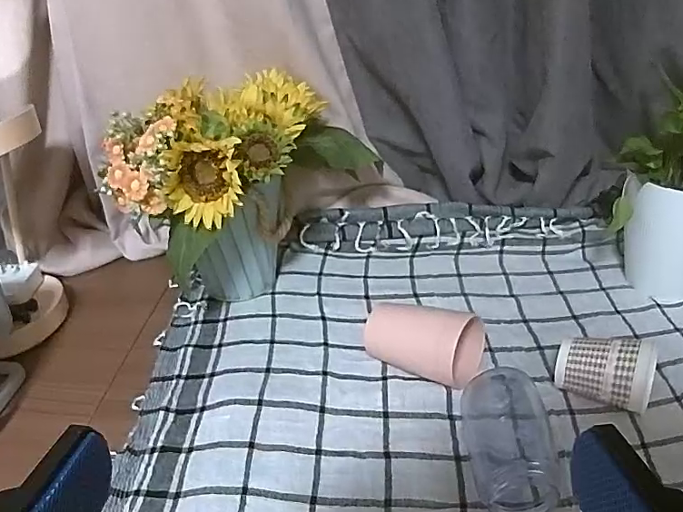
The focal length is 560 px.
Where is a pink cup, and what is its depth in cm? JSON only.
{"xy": [425, 341], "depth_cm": 51.8}
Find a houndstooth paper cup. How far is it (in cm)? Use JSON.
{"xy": [605, 371], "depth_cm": 46.3}
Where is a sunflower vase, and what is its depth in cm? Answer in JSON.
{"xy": [238, 253], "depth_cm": 67.0}
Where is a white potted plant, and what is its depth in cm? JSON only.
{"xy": [674, 236], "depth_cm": 57.5}
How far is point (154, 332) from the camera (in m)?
0.67
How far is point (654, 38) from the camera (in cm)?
59.6
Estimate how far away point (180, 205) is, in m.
0.56
